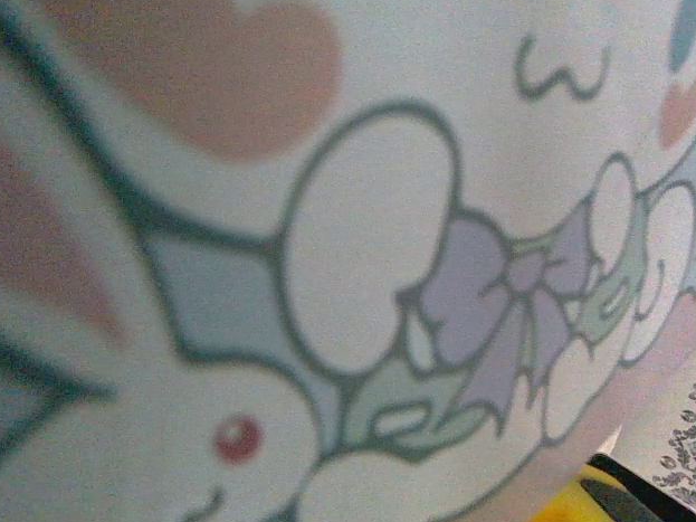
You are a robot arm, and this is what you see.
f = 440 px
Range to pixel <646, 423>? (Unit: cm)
~53.4 cm

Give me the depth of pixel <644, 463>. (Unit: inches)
~20.6 in

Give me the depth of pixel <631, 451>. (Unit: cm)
~53.3 cm

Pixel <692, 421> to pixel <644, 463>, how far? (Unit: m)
~0.073 m

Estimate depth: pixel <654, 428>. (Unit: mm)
~528 mm

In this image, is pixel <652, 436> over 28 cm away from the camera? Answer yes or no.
yes

